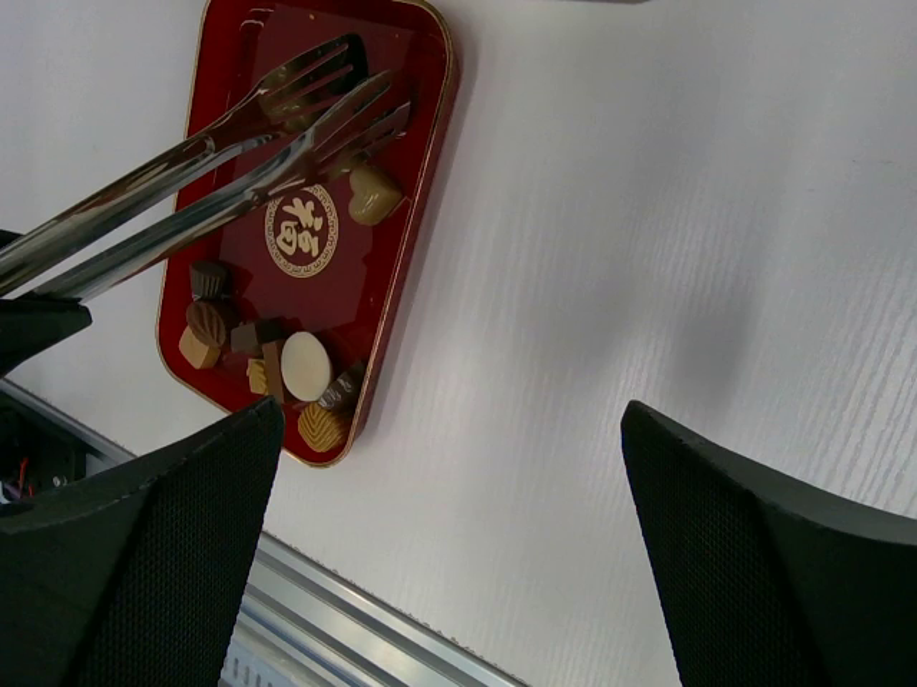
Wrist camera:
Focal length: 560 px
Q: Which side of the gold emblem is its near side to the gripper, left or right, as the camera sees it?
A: Right.
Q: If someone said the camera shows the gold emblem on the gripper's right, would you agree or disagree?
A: Disagree.
